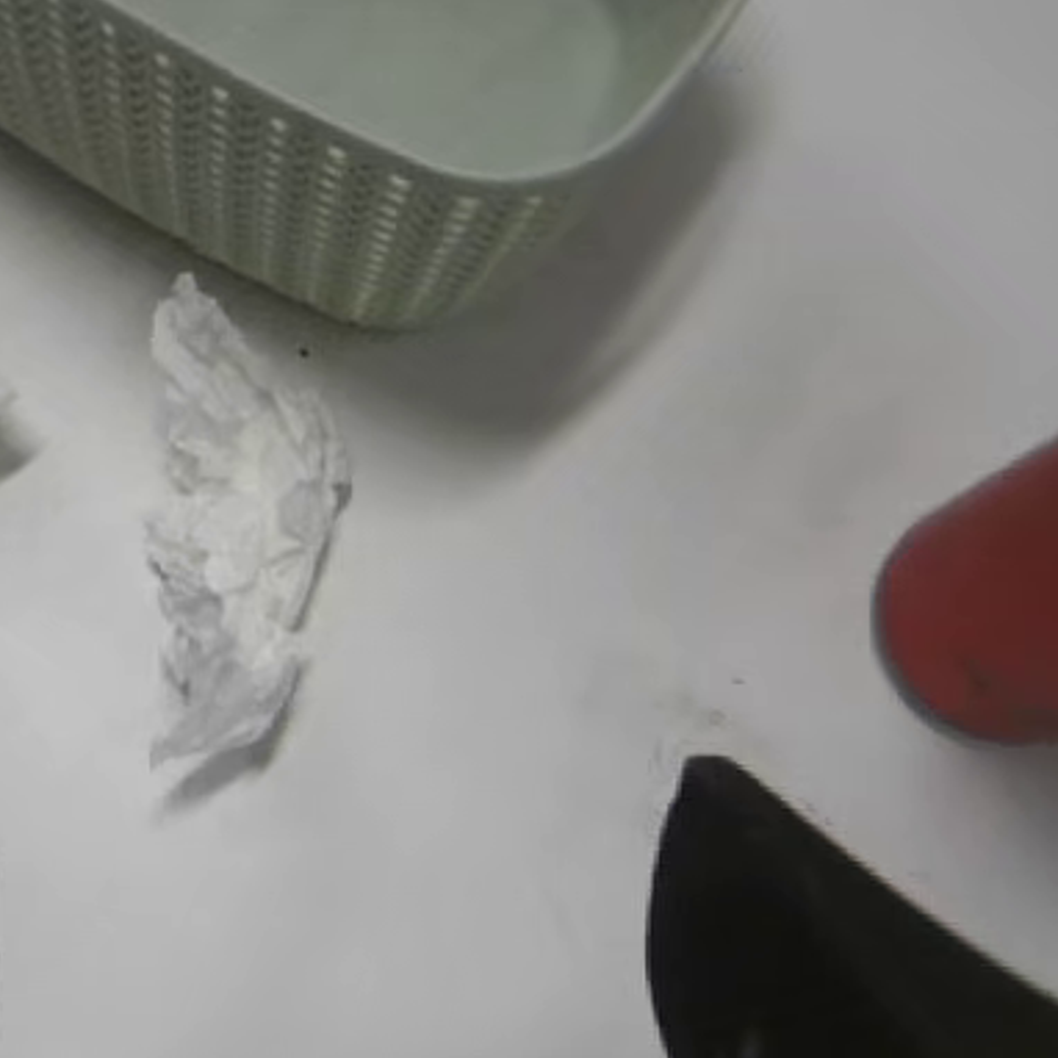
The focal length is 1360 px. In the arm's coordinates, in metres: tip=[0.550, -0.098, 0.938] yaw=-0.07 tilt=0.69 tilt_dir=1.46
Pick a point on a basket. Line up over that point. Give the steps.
Basket: at (372, 148)
Going straight down, the gripper lands at: (291, 929)
Gap right in the image ≈ 0.012 m
Gap up in the image ≈ 0.117 m
Image right, in the arm's axes = (cos(yaw), sin(yaw)) = (cos(-0.07), sin(-0.07)) = (0.998, -0.070)
Image up, in the arm's axes = (-sin(yaw), cos(yaw)) = (0.070, 0.998)
Move = gap right · image right + gap up · image up = 0.012 · (0.998, -0.070) + 0.117 · (0.070, 0.998) = (0.020, 0.116) m
Goal = tip + move = (0.550, -0.098) + (0.020, 0.116) = (0.570, 0.018) m
Length of the move = √(0.020² + 0.116²) = 0.118 m
Lined up before the move (within 0.02 m)? 0.118 ≥ 0.02, so no
